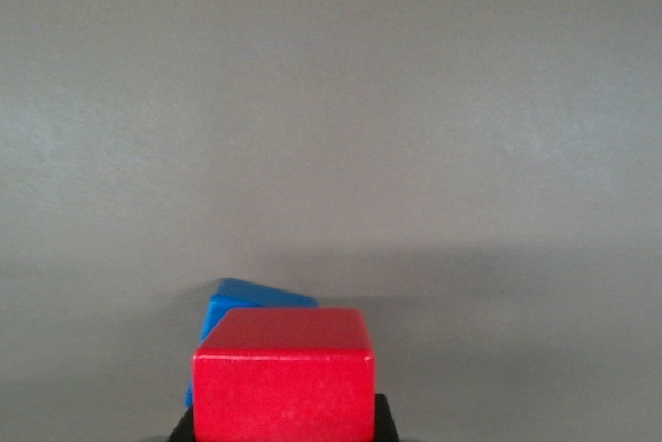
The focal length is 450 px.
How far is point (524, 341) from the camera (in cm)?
24.3
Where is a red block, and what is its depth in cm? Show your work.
Pixel: (283, 375)
Edge pixels: (194, 411), (373, 411)
Span in pixels = 373 − 194 = 179 px
Physical span ≈ 5.1 cm
Distance = focal length × physical span ÷ span in pixels = 450 × 5.1 ÷ 179 = 12.8 cm
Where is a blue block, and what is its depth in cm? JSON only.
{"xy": [235, 294], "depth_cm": 19.8}
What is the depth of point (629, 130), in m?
0.236
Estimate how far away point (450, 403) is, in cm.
24.3
